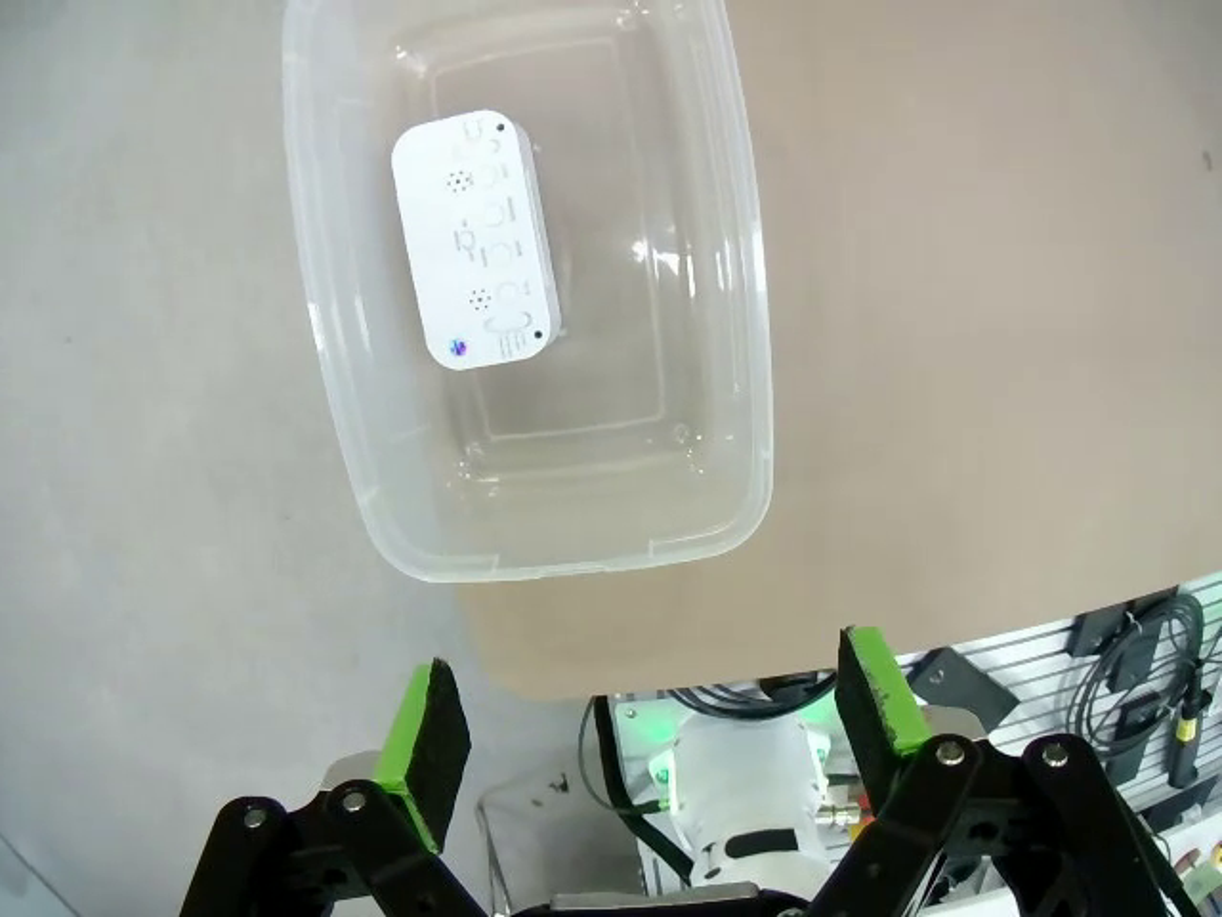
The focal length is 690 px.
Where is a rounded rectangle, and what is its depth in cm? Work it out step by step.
Pixel: (474, 241)
Edges: (407, 252), (545, 227)
Size in pixels = sqrt((545 - 407)^2 + (252 - 227)^2) = 140 px
True size: about 7.5 cm
Depth = focal length * true size / size in pixels = 690 * 7.5 / 140 = 37.0 cm
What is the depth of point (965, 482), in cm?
43.3
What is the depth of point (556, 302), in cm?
39.2
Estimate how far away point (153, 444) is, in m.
1.347
